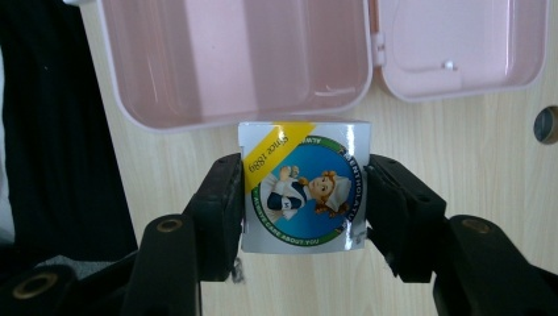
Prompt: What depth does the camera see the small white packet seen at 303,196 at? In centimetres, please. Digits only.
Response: 9.5

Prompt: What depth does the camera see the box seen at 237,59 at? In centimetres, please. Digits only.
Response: 29.2

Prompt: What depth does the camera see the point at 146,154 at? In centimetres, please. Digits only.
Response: 29.4

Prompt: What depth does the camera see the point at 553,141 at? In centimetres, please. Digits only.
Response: 36.6

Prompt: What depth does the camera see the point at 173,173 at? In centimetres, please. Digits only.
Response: 30.1

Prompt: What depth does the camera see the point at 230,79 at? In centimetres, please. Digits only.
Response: 29.4

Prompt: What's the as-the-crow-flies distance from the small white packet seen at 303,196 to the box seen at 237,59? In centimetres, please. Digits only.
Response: 23.2

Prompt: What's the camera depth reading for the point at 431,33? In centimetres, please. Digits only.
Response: 31.7

